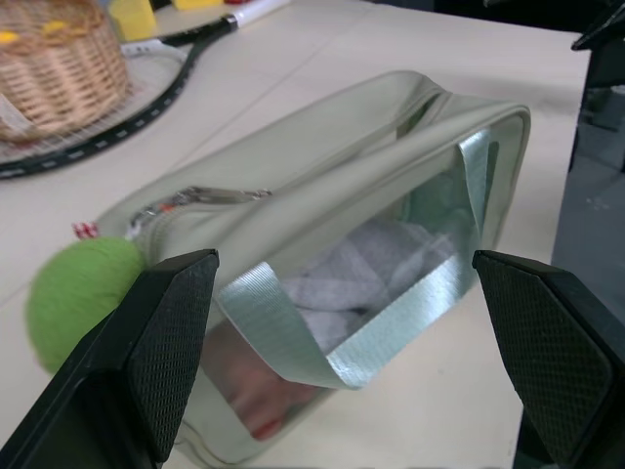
Question: The surface at column 268, row 192 is how far from the camera? Round it.
Answer: 7 inches

Question: Give the 3D distance separating the surface at column 347, row 147 and the fuzzy ball at column 83, row 292. Round it. Not visible? Then just say "missing".
Answer: 6 inches

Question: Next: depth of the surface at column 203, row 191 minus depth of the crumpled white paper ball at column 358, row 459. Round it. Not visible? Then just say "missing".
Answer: missing

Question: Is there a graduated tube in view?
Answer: no

Question: From the camera, how far is the surface at column 462, row 249? Round it.
Answer: 10 inches

